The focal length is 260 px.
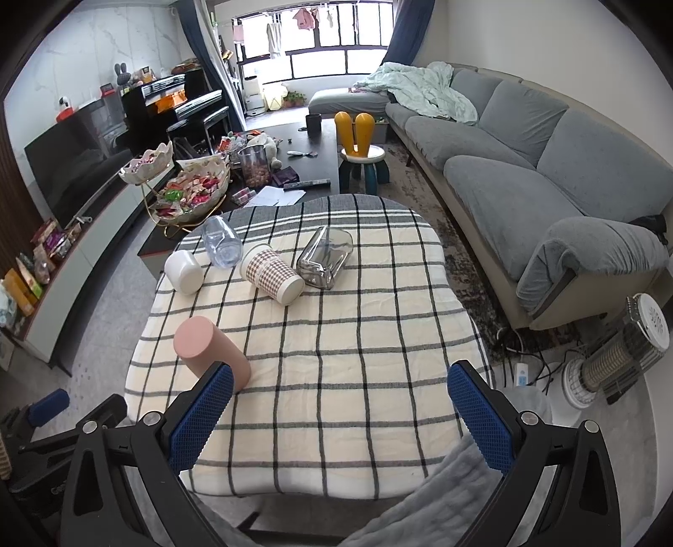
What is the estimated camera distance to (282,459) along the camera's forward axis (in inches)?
10.38

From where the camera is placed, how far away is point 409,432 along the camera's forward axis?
0.278 m

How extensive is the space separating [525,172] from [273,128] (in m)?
1.511

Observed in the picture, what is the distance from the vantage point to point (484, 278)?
1042mm

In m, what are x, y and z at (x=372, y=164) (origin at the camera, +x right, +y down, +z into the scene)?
(0.189, -0.727, 1.378)

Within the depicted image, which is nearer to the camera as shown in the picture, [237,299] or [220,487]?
[220,487]

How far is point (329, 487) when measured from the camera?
0.790ft

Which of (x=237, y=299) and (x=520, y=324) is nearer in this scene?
(x=237, y=299)

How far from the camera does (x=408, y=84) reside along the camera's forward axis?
5.727 ft

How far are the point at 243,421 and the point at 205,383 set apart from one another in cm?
26.3

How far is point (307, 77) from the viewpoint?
11.055 ft

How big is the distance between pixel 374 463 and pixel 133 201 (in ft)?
6.976

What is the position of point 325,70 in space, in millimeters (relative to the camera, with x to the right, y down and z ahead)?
(-261, -3797, 3304)

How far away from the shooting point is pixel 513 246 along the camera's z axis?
642 millimetres

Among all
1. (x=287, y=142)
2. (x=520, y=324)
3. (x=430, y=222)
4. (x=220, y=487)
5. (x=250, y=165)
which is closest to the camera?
(x=220, y=487)

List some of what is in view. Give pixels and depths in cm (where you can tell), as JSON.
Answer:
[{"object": "pink cup", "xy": [206, 349], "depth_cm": 25.2}, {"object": "heater", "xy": [614, 353]}]

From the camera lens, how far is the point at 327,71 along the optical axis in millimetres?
3319
